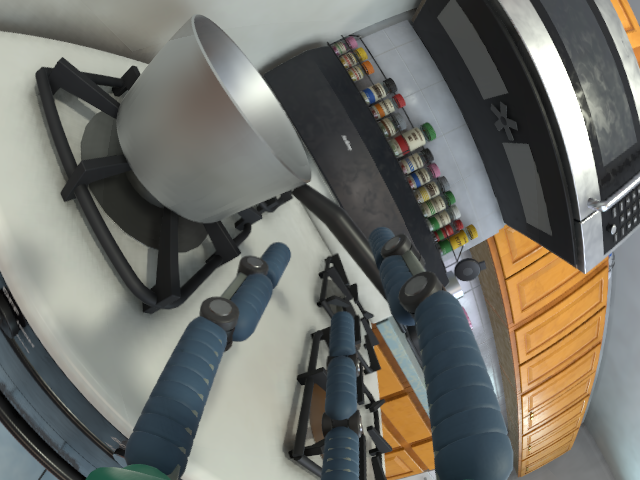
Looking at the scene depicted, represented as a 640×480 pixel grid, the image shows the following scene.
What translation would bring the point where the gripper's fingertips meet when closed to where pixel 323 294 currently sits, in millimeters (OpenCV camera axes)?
(-2, 68, 304)

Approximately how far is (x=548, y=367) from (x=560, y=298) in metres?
0.517

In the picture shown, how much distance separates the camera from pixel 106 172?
142 mm

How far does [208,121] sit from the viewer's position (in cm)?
13.5

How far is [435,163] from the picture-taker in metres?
0.776

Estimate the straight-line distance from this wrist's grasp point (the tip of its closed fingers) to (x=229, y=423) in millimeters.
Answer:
140

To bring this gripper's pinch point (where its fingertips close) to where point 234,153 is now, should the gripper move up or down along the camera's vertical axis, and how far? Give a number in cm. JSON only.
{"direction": "up", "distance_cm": 7.5}

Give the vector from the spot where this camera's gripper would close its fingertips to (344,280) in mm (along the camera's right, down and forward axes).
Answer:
(46, 65, 447)

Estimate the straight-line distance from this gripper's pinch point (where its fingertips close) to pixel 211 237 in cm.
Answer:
13.5

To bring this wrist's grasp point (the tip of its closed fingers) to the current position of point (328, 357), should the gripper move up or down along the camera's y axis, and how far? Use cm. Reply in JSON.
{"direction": "down", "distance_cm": 4.4}

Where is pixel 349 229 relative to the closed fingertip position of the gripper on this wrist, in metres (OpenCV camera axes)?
(0.016, -0.034, 0.057)

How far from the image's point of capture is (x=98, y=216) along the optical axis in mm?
134

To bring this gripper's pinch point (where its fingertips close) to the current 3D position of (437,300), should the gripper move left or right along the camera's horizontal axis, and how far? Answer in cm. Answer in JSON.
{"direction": "right", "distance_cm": 2.6}

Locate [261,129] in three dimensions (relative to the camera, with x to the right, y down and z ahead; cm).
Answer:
(-6.4, -12.0, 28.2)

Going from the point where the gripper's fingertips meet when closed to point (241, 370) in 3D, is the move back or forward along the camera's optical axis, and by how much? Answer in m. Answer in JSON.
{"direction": "forward", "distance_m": 0.057}

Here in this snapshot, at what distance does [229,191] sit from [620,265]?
8.062ft

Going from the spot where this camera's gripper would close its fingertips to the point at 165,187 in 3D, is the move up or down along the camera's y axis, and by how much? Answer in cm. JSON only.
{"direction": "up", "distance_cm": 6.0}

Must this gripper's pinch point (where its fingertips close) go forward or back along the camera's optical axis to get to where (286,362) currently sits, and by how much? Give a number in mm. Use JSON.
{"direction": "forward", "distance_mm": 130}

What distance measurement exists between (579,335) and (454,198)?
1407mm

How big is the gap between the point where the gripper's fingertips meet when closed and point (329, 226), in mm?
69
